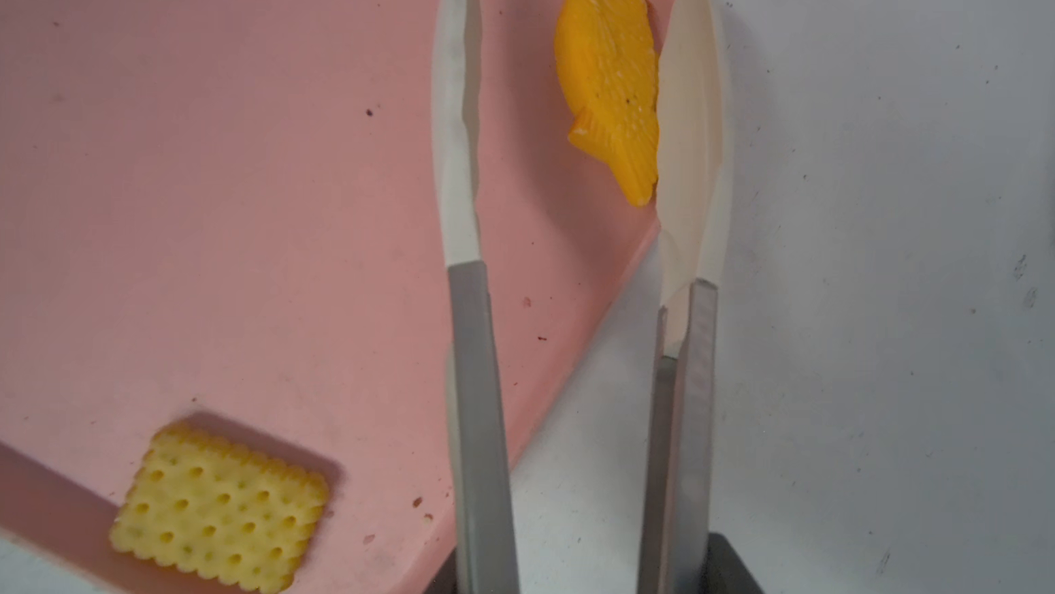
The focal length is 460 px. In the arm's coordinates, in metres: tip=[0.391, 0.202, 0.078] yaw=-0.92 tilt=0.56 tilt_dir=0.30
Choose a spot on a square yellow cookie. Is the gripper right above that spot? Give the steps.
Square yellow cookie: at (221, 508)
Going straight down, the gripper lands at: (528, 478)
Error right in the picture: about -0.086 m
Error up in the picture: about -0.001 m
Picture right, in the arm's axes = (cos(yaw), sin(yaw)) = (cos(-0.92), sin(-0.92)) = (0.606, -0.796)
Picture up, in the arm's axes = (-sin(yaw), cos(yaw)) = (0.796, 0.606)
Move = error right * picture right + error up * picture up = -0.086 * (0.606, -0.796) + (-0.001) * (0.796, 0.606) = (-0.053, 0.068) m
Target = tip + move = (0.391, 0.202) + (-0.053, 0.068) = (0.338, 0.270) m
Length of the move = sqrt((-0.053)^2 + 0.068^2) = 0.086 m
Lined up (within 0.02 m)? 0.086 >= 0.02, so no
